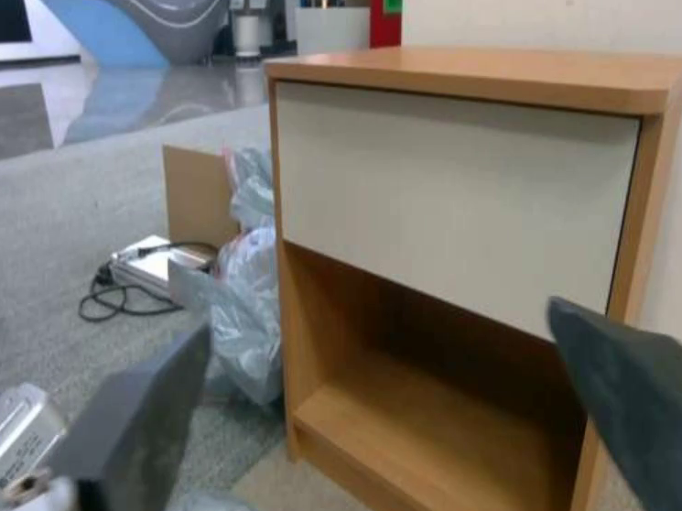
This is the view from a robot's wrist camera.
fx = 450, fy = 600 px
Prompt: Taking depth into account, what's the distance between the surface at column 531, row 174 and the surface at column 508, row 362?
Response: Around 17.2 in.

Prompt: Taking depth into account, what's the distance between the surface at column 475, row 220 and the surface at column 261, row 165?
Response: Around 27.7 in.

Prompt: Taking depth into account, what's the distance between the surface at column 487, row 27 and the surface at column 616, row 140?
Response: Around 16.9 in.

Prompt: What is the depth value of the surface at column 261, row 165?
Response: Around 40.9 in.

